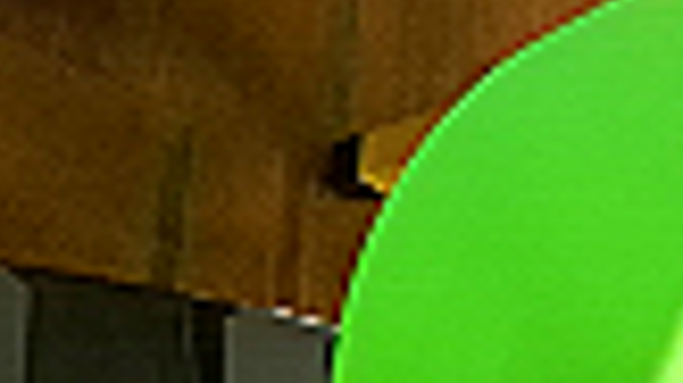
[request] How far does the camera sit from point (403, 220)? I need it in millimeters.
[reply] Estimated at 135 mm.
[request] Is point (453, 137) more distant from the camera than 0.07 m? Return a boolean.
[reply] true
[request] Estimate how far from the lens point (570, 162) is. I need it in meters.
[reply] Roughly 0.112 m.
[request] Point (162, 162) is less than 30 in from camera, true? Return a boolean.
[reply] false
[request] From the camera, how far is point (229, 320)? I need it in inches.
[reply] 26.8 in or so.
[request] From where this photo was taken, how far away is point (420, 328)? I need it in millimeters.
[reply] 122 mm or so.
